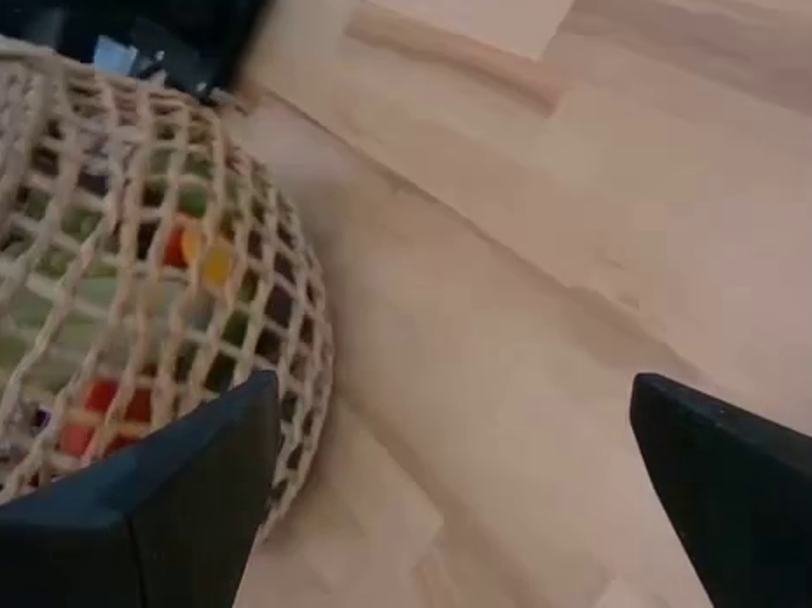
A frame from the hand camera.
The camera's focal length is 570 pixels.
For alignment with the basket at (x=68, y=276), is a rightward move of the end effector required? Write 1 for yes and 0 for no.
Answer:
0
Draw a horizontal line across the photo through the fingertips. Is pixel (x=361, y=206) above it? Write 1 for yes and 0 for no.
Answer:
1
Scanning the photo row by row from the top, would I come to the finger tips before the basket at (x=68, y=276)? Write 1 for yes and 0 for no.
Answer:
0
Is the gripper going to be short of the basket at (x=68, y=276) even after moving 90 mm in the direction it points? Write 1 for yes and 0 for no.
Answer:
1
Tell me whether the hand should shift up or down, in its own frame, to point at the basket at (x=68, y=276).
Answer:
down
